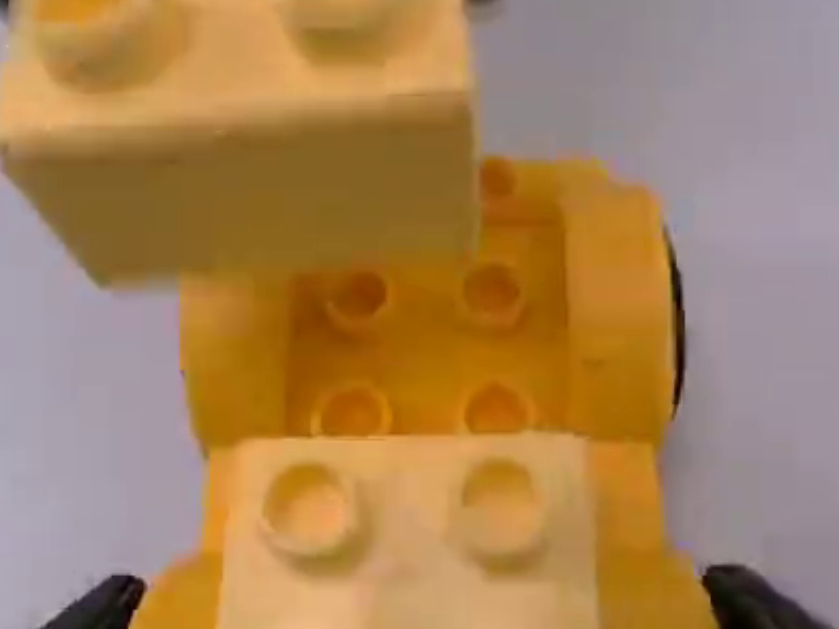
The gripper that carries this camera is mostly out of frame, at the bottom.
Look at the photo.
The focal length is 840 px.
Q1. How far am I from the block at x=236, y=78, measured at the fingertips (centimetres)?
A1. Roughly 6.6 centimetres

